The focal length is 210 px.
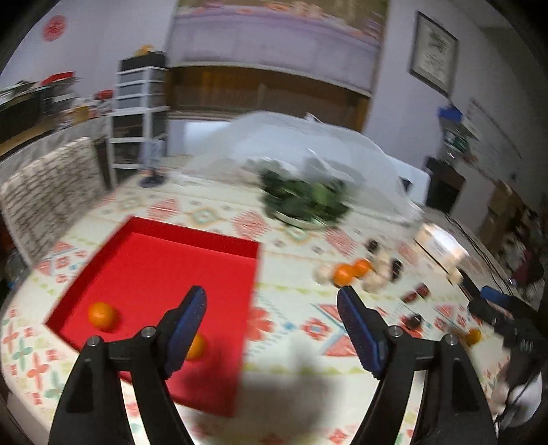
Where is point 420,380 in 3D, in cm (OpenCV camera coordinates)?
(19.7, 19.8, 17.5)

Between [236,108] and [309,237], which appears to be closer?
[309,237]

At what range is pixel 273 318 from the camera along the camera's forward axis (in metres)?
0.244

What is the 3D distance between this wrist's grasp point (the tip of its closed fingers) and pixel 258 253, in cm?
17.7

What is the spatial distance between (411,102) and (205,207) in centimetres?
166.8

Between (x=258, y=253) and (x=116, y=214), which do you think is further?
(x=116, y=214)

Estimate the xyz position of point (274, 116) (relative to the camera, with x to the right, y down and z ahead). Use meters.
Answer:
(0.006, -0.331, 0.540)

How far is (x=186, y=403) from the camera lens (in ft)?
0.445

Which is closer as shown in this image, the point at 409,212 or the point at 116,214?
the point at 116,214

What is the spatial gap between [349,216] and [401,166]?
0.730 metres

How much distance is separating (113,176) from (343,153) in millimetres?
1588

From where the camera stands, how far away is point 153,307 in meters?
0.214

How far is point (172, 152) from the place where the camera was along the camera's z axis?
4.730 ft

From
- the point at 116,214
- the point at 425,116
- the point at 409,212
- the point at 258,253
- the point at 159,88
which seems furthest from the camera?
the point at 425,116

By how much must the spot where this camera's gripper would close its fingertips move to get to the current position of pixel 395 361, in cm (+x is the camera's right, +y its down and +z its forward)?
(4.2, 0.9, -7.9)

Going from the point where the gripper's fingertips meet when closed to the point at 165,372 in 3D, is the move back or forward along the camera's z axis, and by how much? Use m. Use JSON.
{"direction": "back", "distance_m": 0.075}

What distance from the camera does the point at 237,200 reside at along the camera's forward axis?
467mm

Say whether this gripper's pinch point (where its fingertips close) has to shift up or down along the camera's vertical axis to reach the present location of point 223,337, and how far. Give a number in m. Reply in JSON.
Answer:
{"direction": "down", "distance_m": 0.082}

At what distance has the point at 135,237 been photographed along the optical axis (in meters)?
0.300

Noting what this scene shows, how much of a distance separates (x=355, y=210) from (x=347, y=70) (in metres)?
1.204

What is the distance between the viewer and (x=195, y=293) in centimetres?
9.7

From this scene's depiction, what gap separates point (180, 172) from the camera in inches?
19.79

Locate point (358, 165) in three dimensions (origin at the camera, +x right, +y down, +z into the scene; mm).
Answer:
(251, -194, 558)

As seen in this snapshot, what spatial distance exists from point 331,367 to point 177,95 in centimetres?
183.2

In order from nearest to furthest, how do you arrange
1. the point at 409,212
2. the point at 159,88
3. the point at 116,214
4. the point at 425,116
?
the point at 116,214
the point at 409,212
the point at 159,88
the point at 425,116

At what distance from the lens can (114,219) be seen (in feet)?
1.086

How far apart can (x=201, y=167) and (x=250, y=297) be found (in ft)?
1.279
